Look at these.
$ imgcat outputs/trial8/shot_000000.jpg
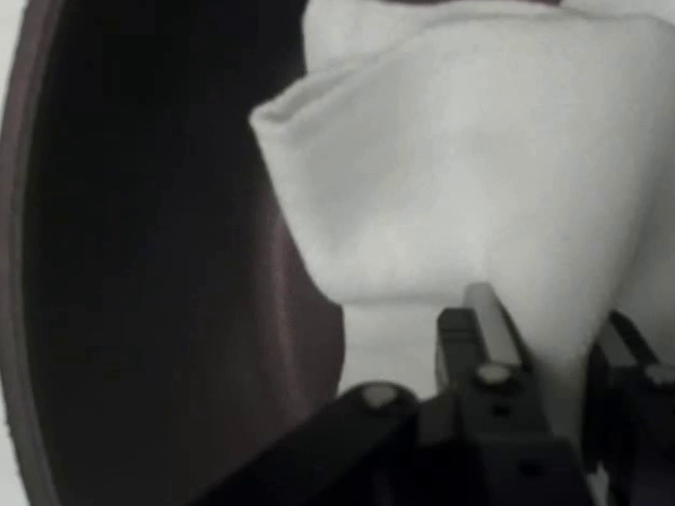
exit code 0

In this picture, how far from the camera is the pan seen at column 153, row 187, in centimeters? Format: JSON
{"value_cm": 18.3}

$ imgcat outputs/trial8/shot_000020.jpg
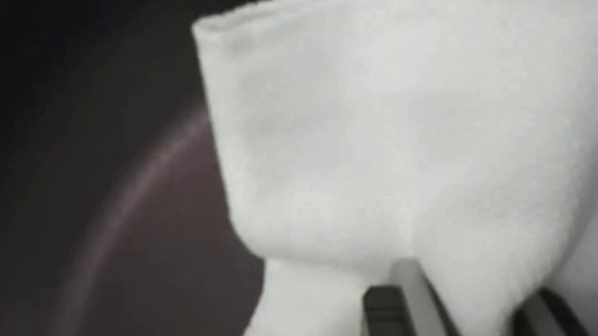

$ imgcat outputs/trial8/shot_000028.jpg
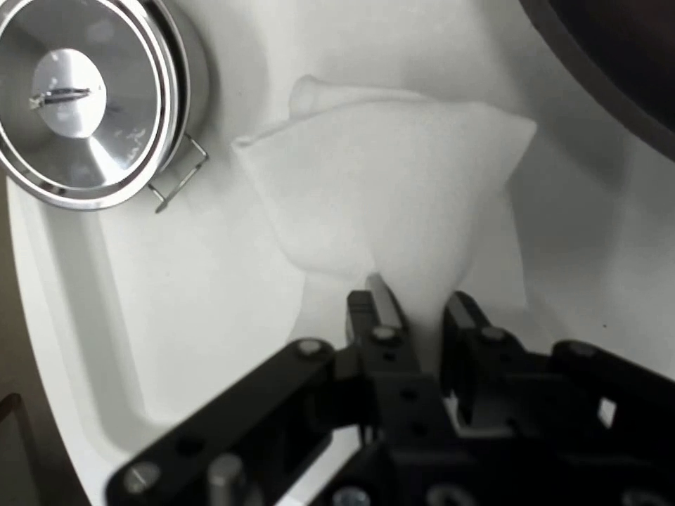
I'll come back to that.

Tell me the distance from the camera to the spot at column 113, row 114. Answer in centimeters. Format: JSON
{"value_cm": 22.1}

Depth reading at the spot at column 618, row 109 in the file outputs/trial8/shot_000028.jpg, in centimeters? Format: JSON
{"value_cm": 16.8}

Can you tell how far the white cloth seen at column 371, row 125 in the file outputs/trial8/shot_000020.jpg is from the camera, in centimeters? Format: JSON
{"value_cm": 15.6}

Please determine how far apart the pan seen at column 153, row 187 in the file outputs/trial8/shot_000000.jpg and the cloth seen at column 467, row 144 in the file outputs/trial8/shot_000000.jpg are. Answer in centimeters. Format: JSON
{"value_cm": 7.3}

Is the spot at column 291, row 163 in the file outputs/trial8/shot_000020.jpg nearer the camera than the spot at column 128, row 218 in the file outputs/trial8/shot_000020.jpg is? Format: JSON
{"value": true}

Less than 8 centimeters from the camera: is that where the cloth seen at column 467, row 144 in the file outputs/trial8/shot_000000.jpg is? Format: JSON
{"value": false}

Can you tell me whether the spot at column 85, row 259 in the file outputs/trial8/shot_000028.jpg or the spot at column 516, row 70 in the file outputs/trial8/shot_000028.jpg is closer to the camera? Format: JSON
{"value": "spot at column 516, row 70 in the file outputs/trial8/shot_000028.jpg"}

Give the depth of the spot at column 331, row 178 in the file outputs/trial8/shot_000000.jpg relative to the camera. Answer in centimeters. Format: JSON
{"value_cm": 16.6}

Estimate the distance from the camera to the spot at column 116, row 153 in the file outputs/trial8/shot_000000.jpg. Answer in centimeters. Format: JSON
{"value_cm": 17.4}

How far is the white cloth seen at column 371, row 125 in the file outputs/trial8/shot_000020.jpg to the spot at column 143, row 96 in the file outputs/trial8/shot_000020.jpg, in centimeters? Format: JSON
{"value_cm": 6.3}

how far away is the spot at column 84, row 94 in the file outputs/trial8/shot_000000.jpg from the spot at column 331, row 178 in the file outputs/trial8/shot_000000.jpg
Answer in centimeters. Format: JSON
{"value_cm": 5.2}

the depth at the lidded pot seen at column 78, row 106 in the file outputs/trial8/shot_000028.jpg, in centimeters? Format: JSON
{"value_cm": 22.3}

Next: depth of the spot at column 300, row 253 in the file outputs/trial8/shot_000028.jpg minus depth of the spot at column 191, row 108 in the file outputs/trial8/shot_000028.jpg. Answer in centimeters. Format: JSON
{"value_cm": -5.7}

